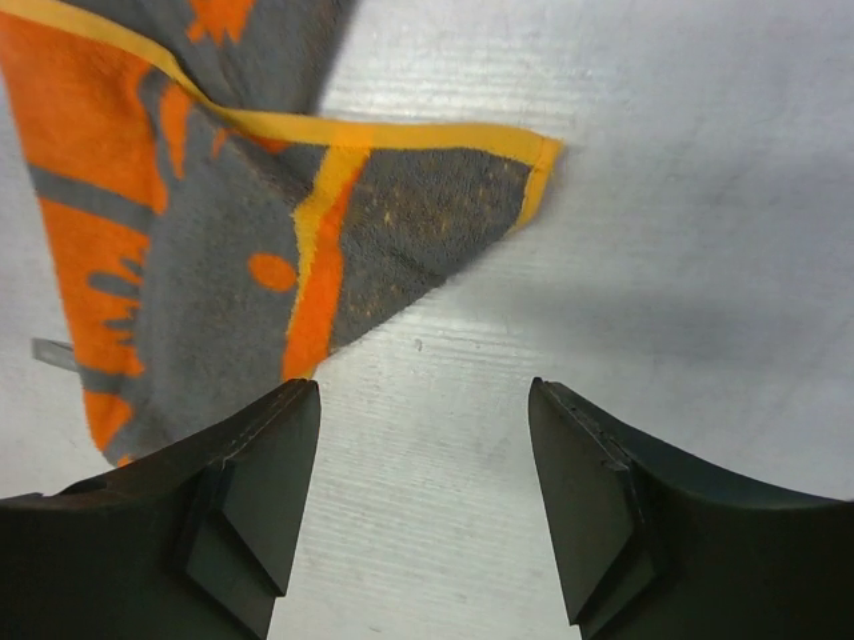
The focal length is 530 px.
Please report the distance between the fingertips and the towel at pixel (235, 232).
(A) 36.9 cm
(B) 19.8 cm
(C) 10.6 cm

(C)

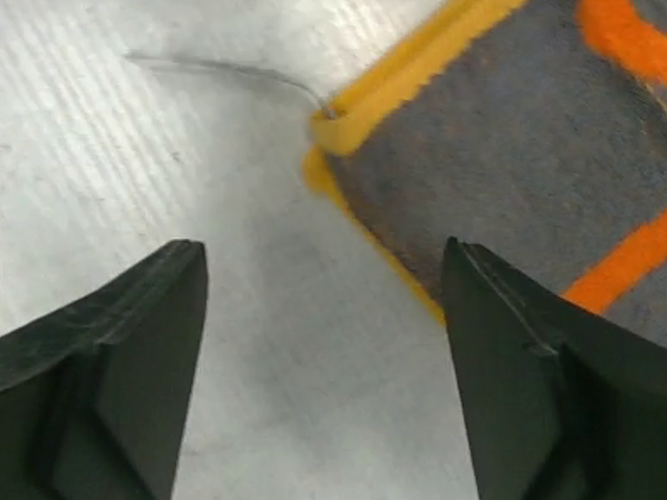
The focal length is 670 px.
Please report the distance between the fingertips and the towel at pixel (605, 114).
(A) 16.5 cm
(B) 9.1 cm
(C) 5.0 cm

(B)

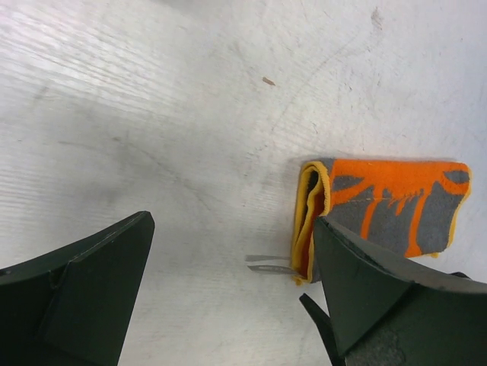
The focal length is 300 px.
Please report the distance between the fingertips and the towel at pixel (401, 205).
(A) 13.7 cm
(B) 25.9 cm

(B)

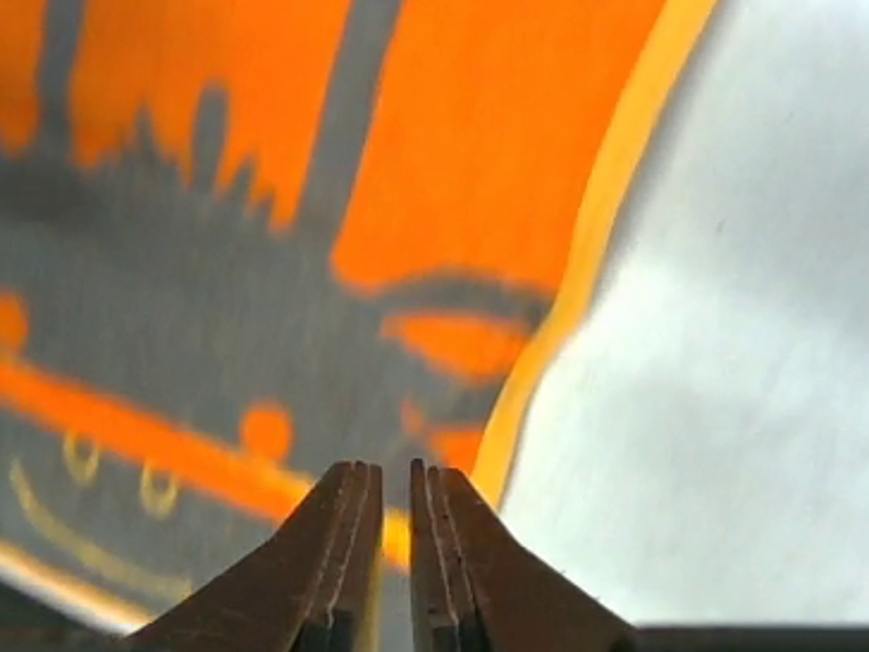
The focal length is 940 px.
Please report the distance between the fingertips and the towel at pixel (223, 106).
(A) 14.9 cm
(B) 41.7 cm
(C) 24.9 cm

(A)

